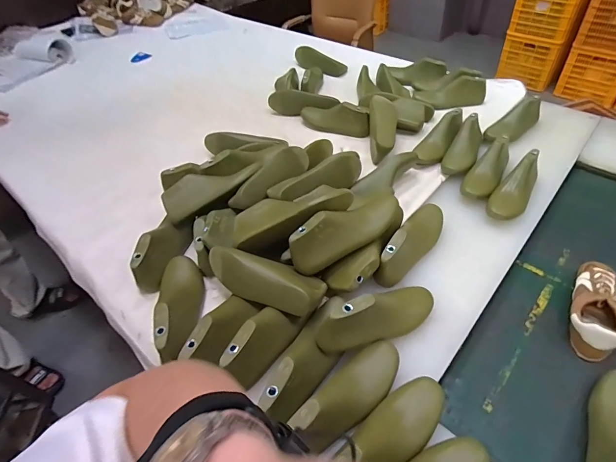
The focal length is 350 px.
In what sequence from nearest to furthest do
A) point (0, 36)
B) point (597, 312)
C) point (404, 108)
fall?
point (597, 312) → point (404, 108) → point (0, 36)

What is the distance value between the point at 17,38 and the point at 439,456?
7.735 ft

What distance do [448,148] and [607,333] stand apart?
0.581 meters

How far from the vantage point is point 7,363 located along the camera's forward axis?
4.305ft

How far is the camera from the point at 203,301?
72.1 cm

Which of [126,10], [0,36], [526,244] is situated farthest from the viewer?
[126,10]

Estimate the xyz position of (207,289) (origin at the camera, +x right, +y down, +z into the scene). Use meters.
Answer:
(-0.203, 0.119, 0.744)

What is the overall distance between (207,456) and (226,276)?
0.534 meters

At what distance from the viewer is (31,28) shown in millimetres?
1825

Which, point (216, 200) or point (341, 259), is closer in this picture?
point (341, 259)

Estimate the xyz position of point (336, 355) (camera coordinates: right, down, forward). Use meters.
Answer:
(0.049, 0.205, 0.573)

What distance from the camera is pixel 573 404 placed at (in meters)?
0.530

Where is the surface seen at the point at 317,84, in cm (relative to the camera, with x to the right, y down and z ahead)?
(4.0, -55.6, 132.6)

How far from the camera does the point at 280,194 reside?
72.2cm

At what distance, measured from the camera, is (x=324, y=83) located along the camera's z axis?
133.1 cm

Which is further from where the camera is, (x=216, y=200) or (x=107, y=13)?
(x=107, y=13)

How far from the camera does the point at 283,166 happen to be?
2.648 feet

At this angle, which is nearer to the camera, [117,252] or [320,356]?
[320,356]

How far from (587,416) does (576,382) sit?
0.181ft

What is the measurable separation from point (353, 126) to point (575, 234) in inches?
26.32

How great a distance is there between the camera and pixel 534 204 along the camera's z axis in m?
0.783

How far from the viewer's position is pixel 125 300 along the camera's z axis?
0.747m

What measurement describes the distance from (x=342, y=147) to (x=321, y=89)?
40.0cm
